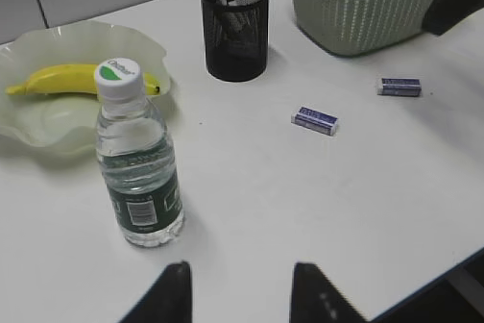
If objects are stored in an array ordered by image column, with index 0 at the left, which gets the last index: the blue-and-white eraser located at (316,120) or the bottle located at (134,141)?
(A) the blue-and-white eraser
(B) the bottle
A
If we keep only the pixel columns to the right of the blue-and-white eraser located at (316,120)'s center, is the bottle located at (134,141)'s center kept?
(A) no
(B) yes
A
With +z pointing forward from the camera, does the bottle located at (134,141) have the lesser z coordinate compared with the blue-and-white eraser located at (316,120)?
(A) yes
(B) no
A
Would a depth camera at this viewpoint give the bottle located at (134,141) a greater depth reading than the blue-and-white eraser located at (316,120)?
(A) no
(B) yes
A
